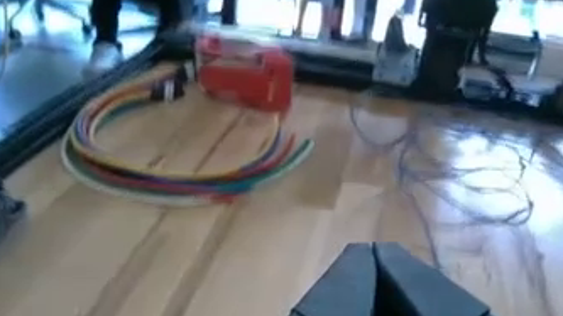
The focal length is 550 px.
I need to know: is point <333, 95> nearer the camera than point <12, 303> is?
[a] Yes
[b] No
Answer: b
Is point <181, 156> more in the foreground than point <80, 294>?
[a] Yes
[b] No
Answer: b
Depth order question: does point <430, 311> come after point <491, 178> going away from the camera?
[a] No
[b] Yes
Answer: a
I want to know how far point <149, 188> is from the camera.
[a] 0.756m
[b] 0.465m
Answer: b
